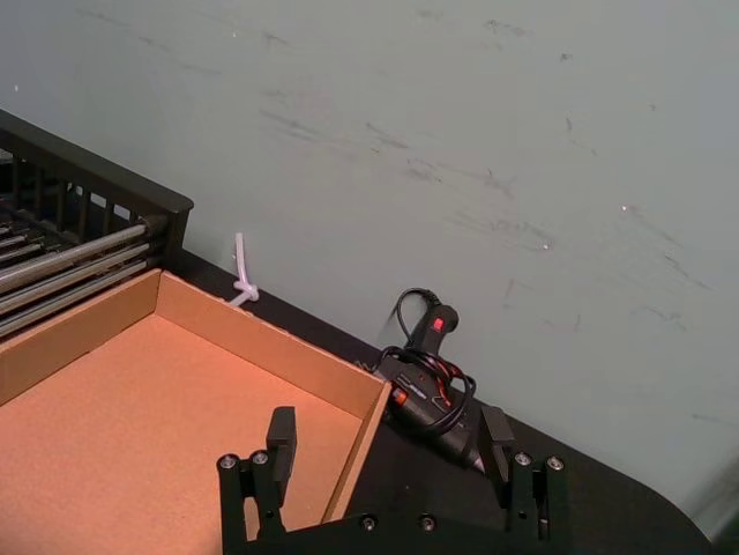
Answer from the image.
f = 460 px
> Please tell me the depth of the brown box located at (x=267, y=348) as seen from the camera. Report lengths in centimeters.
34.2cm.
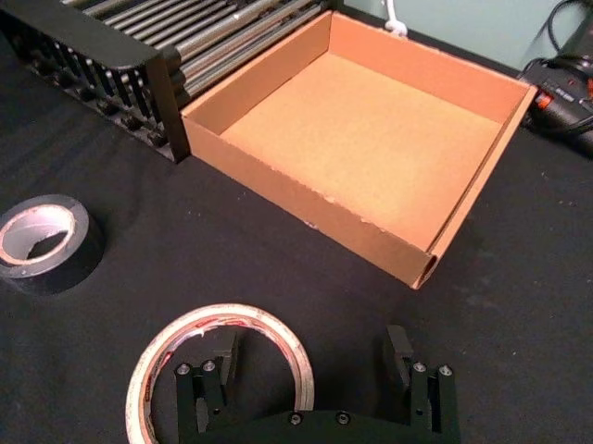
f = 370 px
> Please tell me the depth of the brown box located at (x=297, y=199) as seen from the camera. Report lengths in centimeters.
23.8cm.
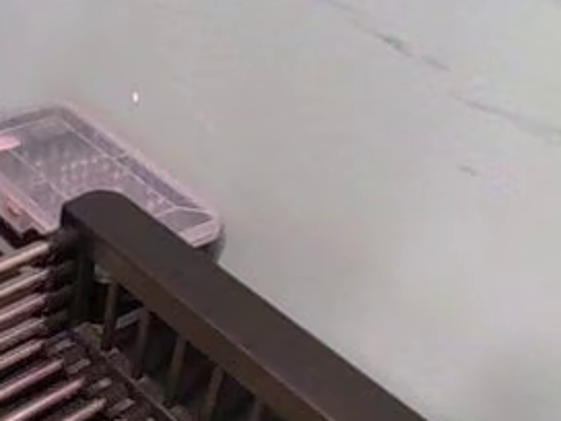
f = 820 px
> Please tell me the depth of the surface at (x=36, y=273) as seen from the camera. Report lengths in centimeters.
36.5cm.
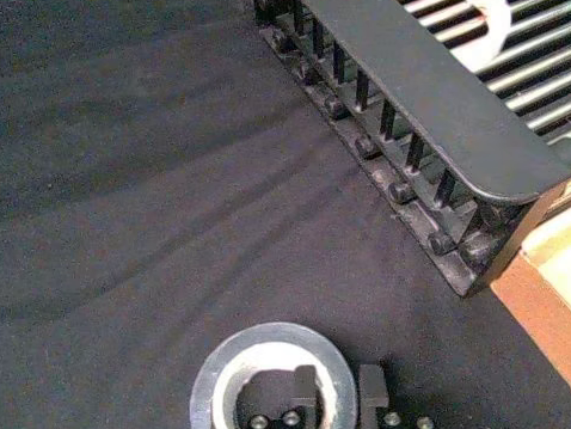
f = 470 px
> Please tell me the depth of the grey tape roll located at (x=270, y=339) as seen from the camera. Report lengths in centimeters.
18.6cm.
